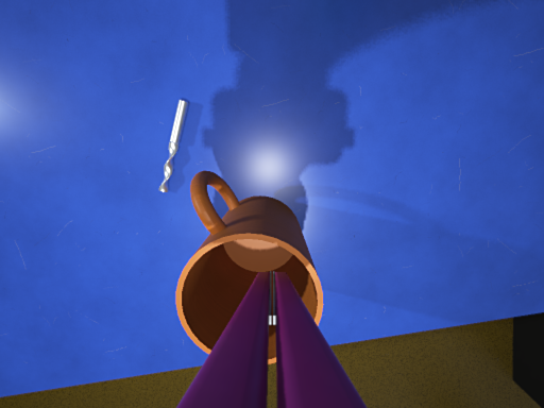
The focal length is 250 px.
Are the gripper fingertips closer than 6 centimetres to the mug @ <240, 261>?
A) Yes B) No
B
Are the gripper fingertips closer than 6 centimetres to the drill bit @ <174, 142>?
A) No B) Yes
A
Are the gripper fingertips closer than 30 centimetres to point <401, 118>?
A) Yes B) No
A
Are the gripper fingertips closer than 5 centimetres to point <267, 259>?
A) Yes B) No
B
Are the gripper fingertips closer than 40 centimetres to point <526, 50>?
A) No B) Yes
B
